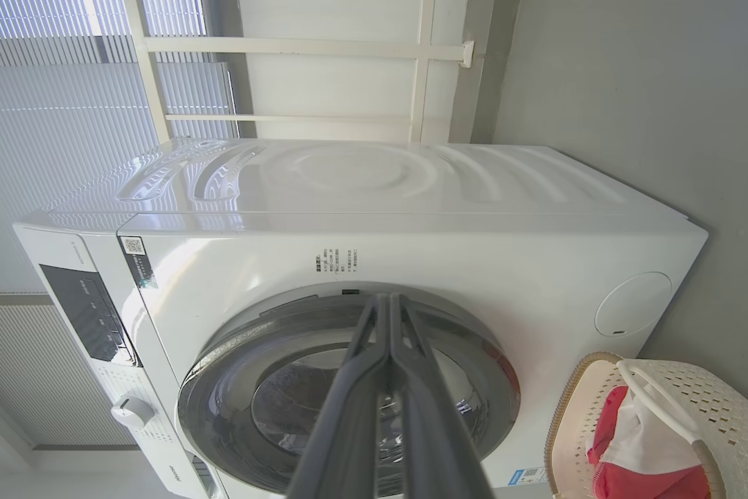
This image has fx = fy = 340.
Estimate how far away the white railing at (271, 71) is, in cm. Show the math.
True size ≈ 76.9 cm
Opposite edges: (140, 71), (427, 71)
Apparent size = 427 − 140 = 287 px
Distance from the camera = focal length × true size / apparent size = 340 × 76.9 / 287 = 91.1 cm
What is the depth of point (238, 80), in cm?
100.3
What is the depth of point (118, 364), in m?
0.420
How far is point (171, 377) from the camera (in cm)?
41.7
